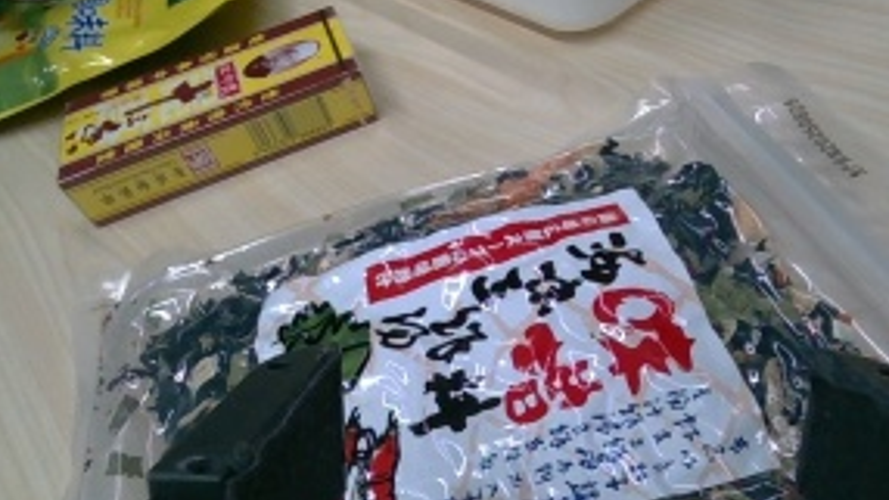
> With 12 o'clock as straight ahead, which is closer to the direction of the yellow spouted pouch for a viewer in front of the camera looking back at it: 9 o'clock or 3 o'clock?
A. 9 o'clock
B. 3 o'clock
B
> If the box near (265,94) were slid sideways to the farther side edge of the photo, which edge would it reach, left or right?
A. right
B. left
A
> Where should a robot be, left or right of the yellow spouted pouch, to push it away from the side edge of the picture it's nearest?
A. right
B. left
B
